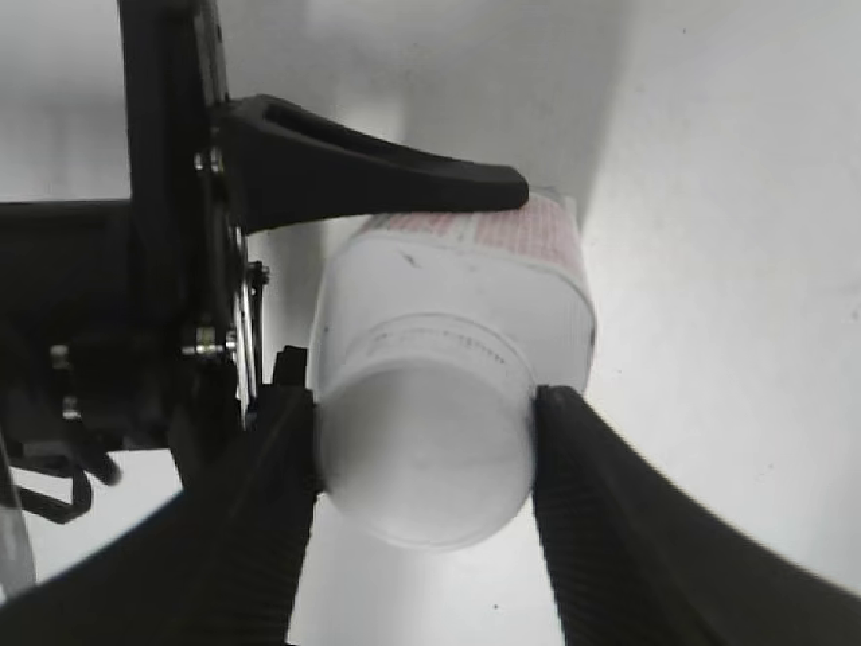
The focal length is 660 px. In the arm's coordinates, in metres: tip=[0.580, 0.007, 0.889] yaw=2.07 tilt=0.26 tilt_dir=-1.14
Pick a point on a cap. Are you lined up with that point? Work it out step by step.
Cap: pixel (423, 464)
Going straight down, the gripper lands at: (427, 436)
Gap right in the picture ≈ 0.003 m
Gap up in the picture ≈ 0.004 m
Picture right, in the arm's axes = (cos(yaw), sin(yaw)) = (cos(2.07), sin(2.07)) = (-0.479, 0.878)
Picture up, in the arm's axes = (-sin(yaw), cos(yaw)) = (-0.878, -0.479)
Move = gap right × picture right + gap up × picture up = 0.003 × (-0.479, 0.878) + 0.004 × (-0.878, -0.479) = (-0.005, 0.001) m
New position = tip + move = (0.580, 0.007) + (-0.005, 0.001) = (0.575, 0.008) m
Length of the move = √((-0.005)² + 0.001²) = 0.005 m
Lined up (within 0.02 m)? 0.005 < 0.02, so yes
